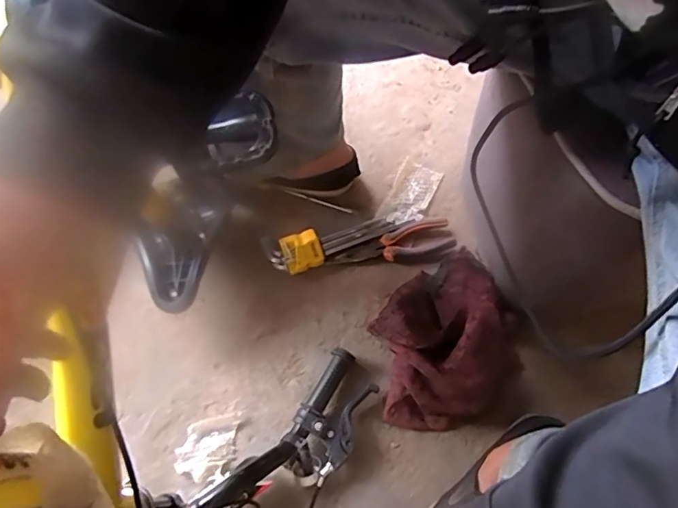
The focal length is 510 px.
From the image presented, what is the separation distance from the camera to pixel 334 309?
2.345 ft

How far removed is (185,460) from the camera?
0.634 metres

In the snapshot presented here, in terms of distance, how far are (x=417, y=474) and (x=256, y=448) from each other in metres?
0.201

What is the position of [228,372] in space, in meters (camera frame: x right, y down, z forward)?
(-0.145, 0.156, 0.682)

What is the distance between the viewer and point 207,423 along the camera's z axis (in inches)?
25.67

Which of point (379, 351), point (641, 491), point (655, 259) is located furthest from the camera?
point (379, 351)

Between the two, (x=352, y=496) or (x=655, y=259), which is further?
(x=352, y=496)

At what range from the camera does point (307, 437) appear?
62.2 cm

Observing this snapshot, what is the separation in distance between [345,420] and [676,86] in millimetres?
497

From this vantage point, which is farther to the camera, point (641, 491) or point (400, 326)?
point (400, 326)

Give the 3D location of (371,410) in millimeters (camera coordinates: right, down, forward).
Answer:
(42, 202, 653)

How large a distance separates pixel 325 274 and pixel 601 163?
42.1 cm

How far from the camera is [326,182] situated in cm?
75.0

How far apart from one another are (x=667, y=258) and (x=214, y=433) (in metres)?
0.542

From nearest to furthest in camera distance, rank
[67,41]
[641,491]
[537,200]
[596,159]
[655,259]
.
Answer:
1. [641,491]
2. [67,41]
3. [655,259]
4. [596,159]
5. [537,200]

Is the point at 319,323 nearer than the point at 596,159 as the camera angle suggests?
No

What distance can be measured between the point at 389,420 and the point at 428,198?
0.334 meters

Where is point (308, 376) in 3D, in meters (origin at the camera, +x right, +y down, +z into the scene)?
(-0.040, 0.162, 0.676)

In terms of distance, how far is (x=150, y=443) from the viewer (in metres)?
0.644

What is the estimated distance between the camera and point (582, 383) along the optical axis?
2.064 ft

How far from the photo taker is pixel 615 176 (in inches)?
15.96

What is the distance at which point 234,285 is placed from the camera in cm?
73.0

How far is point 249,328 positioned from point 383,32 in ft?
1.457
